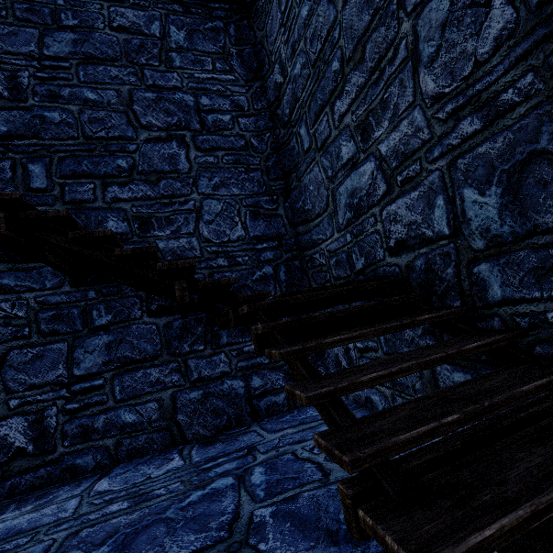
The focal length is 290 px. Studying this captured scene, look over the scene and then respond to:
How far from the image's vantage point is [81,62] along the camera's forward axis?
194 inches

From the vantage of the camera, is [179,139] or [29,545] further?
[179,139]

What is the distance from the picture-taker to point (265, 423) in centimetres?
440

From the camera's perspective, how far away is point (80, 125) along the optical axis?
15.5 ft

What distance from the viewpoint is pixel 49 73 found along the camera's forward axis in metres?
4.75

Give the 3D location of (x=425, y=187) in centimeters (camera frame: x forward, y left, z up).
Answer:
(268, -137, 82)

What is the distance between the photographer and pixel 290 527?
82.0 inches

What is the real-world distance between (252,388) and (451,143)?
13.3 feet

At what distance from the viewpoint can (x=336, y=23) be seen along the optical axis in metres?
3.57

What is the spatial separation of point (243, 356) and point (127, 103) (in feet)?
15.4

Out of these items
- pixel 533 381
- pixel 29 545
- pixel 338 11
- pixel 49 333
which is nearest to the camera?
pixel 533 381

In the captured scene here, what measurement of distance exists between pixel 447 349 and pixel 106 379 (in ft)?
13.9

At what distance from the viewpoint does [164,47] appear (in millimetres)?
5433

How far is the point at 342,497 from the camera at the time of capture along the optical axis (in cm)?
127

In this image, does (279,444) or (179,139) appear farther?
(179,139)

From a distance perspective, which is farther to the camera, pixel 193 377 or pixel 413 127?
pixel 193 377

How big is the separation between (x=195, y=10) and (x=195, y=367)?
266 inches

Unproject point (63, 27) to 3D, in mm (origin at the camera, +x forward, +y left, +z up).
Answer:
(4965, 3568, 4186)

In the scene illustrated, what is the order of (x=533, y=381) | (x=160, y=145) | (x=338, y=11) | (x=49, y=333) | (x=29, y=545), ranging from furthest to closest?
(x=160, y=145) → (x=49, y=333) → (x=338, y=11) → (x=29, y=545) → (x=533, y=381)

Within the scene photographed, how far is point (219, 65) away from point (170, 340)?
17.2 feet

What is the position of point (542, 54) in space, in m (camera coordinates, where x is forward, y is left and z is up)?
(1.75, -1.60, 1.34)

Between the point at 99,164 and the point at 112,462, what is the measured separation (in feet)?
14.3

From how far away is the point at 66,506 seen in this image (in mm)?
3094
